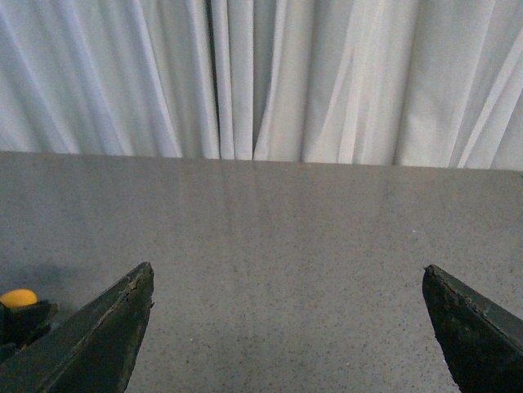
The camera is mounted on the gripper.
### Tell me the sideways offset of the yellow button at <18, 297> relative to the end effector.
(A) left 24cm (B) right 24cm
(A)

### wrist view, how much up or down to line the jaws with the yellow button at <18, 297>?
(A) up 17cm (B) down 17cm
(B)

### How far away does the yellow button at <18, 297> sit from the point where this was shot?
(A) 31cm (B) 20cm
(A)

